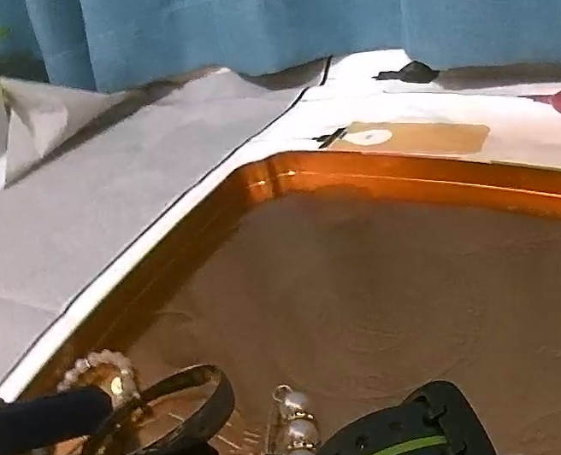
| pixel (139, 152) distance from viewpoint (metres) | 0.505 |
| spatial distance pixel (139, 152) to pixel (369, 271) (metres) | 0.332 |
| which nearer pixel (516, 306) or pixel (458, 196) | pixel (516, 306) |
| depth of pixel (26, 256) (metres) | 0.380 |
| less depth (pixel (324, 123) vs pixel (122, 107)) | pixel (324, 123) |
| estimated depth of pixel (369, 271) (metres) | 0.244 |
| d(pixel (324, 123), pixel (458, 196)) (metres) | 0.182 |
